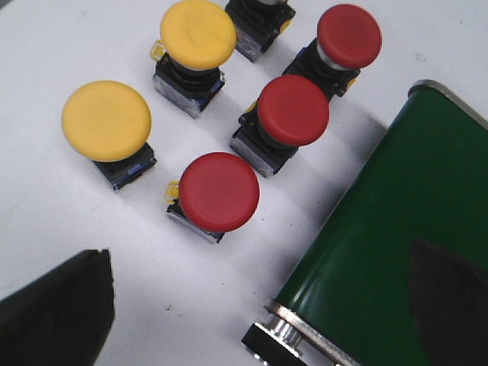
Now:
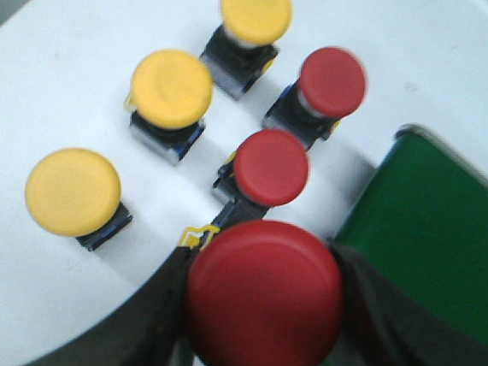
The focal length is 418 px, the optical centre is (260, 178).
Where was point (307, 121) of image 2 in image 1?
[324, 75]
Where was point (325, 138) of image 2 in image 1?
[341, 95]
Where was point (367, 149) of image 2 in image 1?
[380, 112]
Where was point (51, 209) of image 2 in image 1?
[87, 133]
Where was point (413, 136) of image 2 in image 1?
[427, 90]
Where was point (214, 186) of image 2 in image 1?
[234, 137]
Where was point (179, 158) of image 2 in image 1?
[200, 109]
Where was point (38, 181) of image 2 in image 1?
[75, 107]
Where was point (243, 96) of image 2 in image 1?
[260, 57]
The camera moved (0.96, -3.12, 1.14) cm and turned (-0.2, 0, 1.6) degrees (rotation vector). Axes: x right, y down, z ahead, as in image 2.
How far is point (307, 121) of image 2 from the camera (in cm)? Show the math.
In image 1: (324, 75)
Lens distortion: small
With the camera's turn undone = (324, 75) rotated by (0.2, 0, -1.6) degrees = (321, 72)
Parallax in y = 72 − 121 = -49 px
Pixels from centre = 72 − 178 = -106 px
Depth = (focal length × move down − pixels from centre × move ahead) / parallax = (418 × (-3.12) − (-106) × 1.14) / (-49) = (-1304.16 − (-120.84)) / (-49) = -1183.32 / (-49) = 24.1 cm
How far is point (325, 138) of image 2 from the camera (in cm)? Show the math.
In image 1: (341, 95)
Lens distortion: small
With the camera's turn undone = (341, 95) rotated by (0.2, 0, -1.6) degrees = (339, 91)
Parallax in y = 91 − 138 = -47 px
Pixels from centre = 91 − 178 = -87 px
Depth = (focal length × move down − pixels from centre × move ahead) / parallax = (418 × (-3.12) − (-87) × 1.14) / (-47) = (-1304.16 − (-99.18)) / (-47) = -1204.98 / (-47) = 25.6 cm
